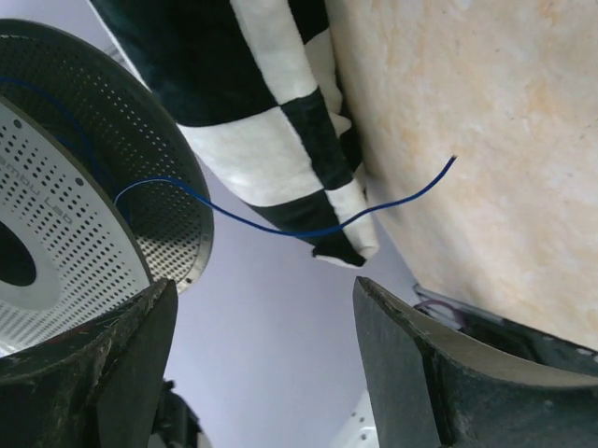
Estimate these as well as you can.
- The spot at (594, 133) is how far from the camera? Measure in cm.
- Approximately 19 centimetres.
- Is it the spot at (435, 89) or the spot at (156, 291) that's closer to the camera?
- The spot at (156, 291).
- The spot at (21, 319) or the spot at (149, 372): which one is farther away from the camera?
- The spot at (21, 319).
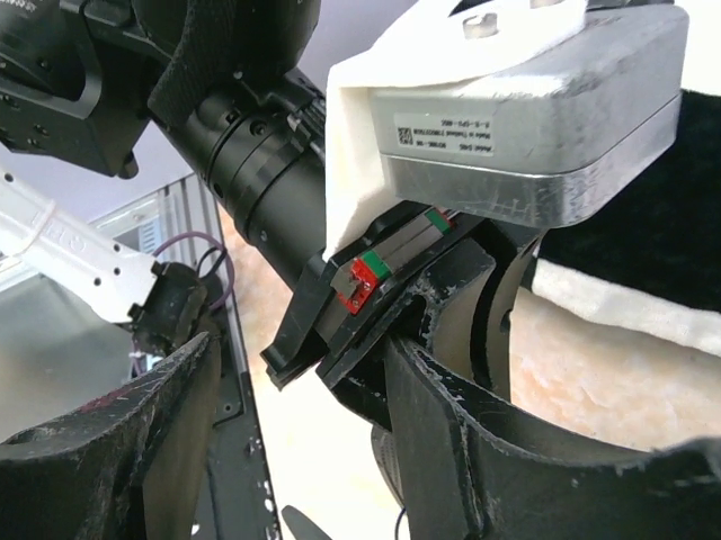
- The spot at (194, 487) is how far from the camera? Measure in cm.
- Approximately 11 centimetres.
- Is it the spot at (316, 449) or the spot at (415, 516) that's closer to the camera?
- The spot at (415, 516).
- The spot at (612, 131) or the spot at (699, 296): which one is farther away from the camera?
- The spot at (699, 296).
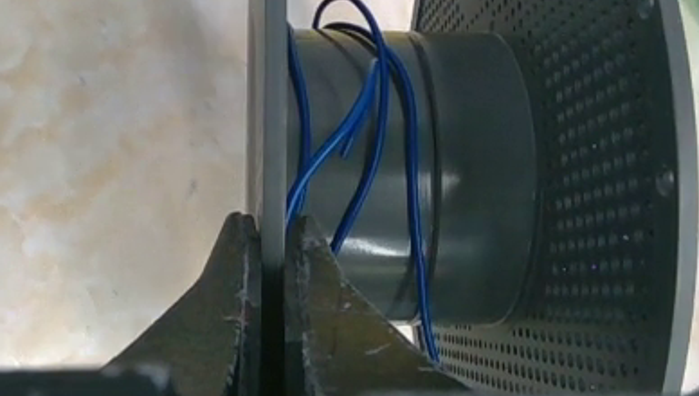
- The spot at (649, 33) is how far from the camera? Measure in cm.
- Approximately 14 centimetres.
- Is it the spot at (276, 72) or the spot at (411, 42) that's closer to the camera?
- The spot at (276, 72).
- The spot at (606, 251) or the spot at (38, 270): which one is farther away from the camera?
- The spot at (38, 270).
